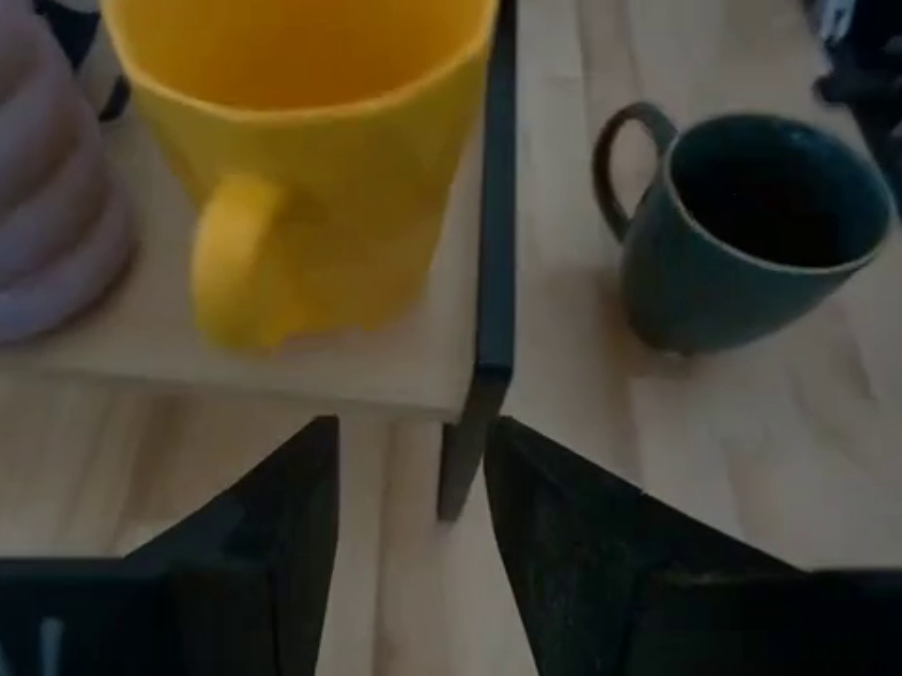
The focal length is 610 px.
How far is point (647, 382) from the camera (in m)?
0.353
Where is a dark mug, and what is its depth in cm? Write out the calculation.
Location: (758, 224)
Edge pixels: (721, 116), (776, 329)
Apparent size = sqrt((776 - 721)^2 + (329 - 116)^2) = 220 px
Real size ≈ 10.9 cm
Distance = focal length * real size / apparent size = 610 * 10.9 / 220 = 30.2 cm
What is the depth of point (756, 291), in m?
0.272
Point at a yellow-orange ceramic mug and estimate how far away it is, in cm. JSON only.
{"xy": [311, 215], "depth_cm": 14.2}
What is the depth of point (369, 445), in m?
0.338
